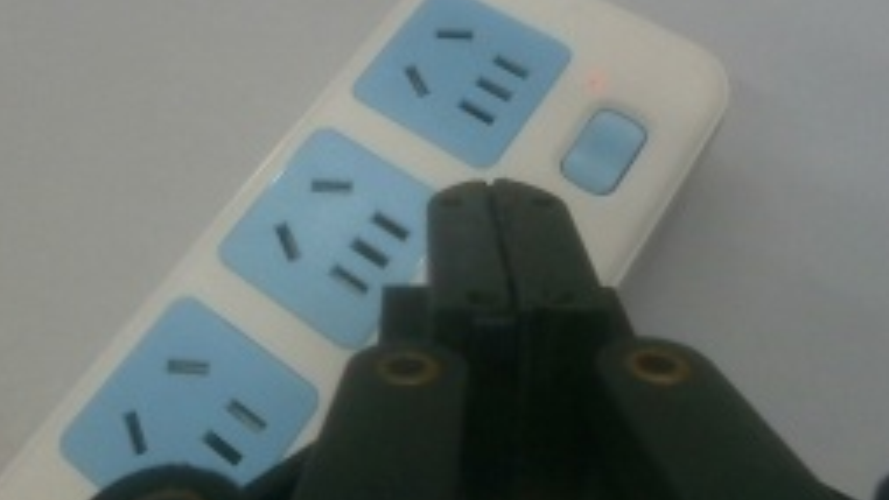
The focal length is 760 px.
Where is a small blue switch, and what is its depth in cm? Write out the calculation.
Location: (603, 148)
Endpoints: (579, 134), (629, 167)
Apparent size = √((629 - 579)² + (167 - 134)²) = 60 px
Actual size ≈ 1.1 cm
Depth = focal length · actual size / apparent size = 760 · 1.1 / 60 = 13.9 cm
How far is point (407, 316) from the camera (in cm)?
8.6
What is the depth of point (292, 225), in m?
0.143
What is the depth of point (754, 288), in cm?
16.4
